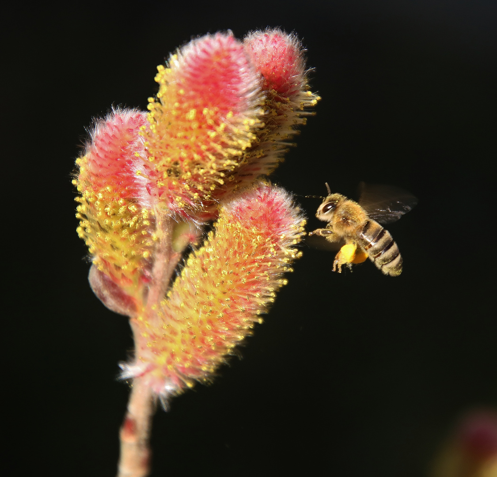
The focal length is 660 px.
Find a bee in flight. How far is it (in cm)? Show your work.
Position in the image: (365, 226)
Opposite edges: (309, 236), (417, 202)
Span in pixels = sqrt((417 - 309)^2 + (236 - 202)^2) = 113 px
True span ≈ 1.4 cm
Distance = focal length * true span / span in pixels = 660 * 1.4 / 113 = 8.2 cm
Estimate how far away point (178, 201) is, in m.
0.06
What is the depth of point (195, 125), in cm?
5.4
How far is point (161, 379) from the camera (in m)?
0.07
